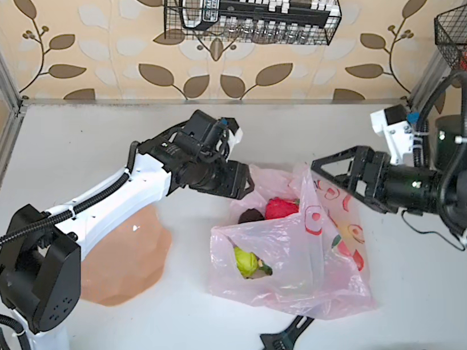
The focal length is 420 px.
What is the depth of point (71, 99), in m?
1.25
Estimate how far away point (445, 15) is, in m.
0.86
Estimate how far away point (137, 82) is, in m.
1.21
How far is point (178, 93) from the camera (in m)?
1.24
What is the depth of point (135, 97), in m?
1.24
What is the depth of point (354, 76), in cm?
119.2
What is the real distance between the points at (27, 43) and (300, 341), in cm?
95.9
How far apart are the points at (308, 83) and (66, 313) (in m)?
0.95
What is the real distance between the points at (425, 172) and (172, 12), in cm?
62.1
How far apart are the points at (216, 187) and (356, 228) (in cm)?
37.1
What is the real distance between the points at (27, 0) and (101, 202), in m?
0.71
